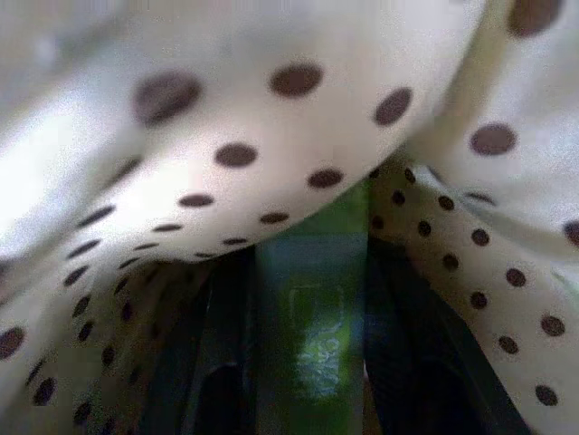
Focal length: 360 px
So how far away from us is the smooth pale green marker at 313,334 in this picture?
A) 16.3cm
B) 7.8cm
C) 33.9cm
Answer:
B)
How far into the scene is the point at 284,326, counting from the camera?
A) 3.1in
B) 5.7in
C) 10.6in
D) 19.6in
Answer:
A)
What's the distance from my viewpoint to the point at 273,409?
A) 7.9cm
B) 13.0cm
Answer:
A)
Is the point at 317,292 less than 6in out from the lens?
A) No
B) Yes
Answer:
B)
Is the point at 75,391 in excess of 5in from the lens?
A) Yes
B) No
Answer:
B)
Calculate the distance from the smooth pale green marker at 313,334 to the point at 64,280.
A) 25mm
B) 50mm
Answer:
B)
